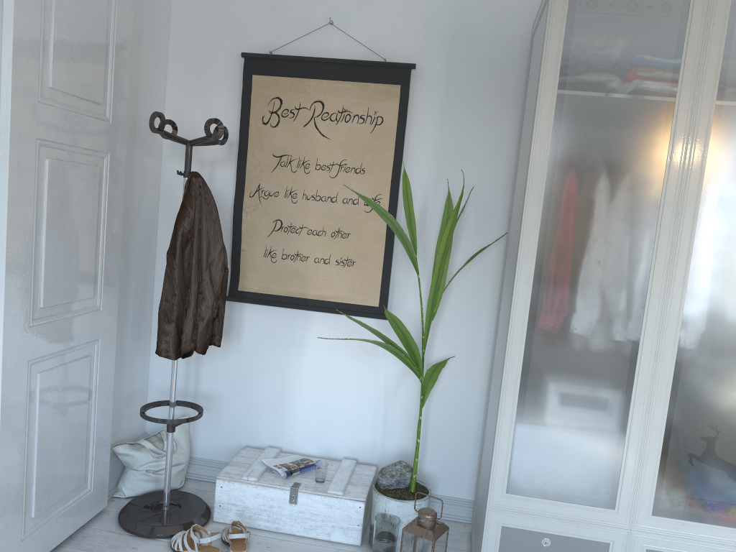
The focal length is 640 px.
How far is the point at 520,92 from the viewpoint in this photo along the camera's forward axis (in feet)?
9.03

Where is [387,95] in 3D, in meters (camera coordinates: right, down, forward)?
(0.08, -0.84, 2.80)

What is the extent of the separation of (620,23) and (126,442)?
14.7ft

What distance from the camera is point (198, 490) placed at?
9.78ft

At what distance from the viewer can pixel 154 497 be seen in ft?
9.11

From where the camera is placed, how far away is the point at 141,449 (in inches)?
113

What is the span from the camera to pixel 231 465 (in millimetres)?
2807

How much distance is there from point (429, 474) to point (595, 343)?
1.77m

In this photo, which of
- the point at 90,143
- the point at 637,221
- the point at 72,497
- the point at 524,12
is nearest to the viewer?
the point at 90,143

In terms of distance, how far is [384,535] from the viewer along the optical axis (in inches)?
96.3

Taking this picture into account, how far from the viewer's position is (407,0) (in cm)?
278

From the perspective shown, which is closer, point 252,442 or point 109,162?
point 109,162

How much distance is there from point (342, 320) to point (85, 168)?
126 cm

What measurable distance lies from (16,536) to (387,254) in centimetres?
176

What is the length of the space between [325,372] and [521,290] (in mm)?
1207

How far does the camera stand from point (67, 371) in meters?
2.31

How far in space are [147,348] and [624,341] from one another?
2886mm

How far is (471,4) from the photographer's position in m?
2.75

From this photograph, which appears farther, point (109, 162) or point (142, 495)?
point (142, 495)

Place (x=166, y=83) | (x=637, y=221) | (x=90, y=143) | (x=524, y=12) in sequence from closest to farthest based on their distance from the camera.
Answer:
(x=90, y=143) → (x=524, y=12) → (x=166, y=83) → (x=637, y=221)

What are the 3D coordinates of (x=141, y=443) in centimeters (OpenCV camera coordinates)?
(-102, 70, 287)

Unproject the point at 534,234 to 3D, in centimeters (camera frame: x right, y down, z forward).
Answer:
(54, -17, 208)

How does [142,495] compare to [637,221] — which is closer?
[142,495]
